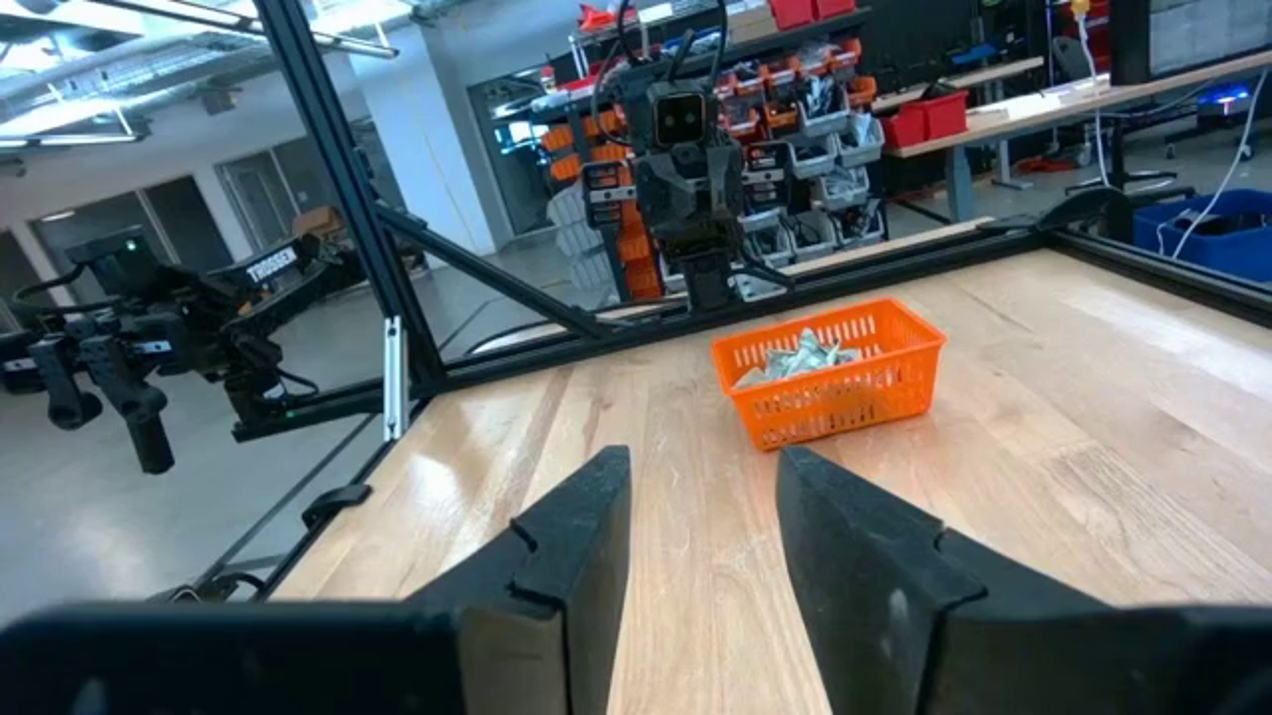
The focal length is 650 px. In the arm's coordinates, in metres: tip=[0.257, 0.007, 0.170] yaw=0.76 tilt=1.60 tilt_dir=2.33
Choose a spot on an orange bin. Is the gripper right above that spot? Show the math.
Orange bin: pixel (863, 394)
Spot straight below the gripper: below the picture
Error right in the picture ~ 0.105 m
Error up in the picture ~ 0.309 m
Picture right, in the arm's axes = (cos(yaw), sin(yaw)) = (cos(0.76), sin(0.76)) = (0.725, 0.689)
Picture up, in the arm's axes = (-sin(yaw), cos(yaw)) = (-0.689, 0.725)
Move = error right * picture right + error up * picture up = 0.105 * (0.725, 0.689) + 0.309 * (-0.689, 0.725) = (-0.137, 0.296) m
Target = tip + move = (0.257, 0.007) + (-0.137, 0.296) = (0.120, 0.303) m
Distance to move = sqrt((-0.137)**2 + 0.296**2) = 0.326 m
Lined up (within 0.02 m)? 0.326 >= 0.02, so no
